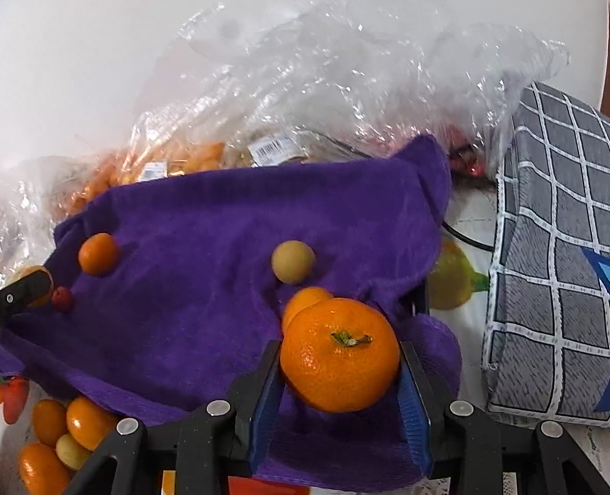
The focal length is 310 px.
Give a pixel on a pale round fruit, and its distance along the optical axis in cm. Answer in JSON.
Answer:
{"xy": [291, 261], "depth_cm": 18.6}

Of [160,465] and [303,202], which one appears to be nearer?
[160,465]

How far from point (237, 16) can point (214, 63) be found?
72mm

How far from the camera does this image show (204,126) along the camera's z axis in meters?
0.340

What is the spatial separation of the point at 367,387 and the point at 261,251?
0.148 metres

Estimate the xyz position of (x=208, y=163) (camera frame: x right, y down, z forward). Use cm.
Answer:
(-10.4, -9.0, 31.5)

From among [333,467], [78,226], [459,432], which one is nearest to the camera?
[459,432]

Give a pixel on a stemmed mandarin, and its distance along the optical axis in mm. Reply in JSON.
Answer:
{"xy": [339, 354], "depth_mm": 93}

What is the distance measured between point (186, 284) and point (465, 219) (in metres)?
0.218

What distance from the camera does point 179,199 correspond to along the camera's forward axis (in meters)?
0.286

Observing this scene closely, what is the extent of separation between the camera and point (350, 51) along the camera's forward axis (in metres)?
0.251

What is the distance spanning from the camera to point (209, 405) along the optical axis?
0.251ft

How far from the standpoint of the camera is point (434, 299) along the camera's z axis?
0.575 feet

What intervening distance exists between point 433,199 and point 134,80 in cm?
43.8

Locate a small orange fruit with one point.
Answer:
[302, 303]

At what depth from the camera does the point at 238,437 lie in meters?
0.069

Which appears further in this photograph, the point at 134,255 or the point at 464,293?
the point at 134,255

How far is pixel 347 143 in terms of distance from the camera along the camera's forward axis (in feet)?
0.882

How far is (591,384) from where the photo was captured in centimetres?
8.9

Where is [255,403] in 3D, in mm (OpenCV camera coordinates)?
(-15, 43, 78)
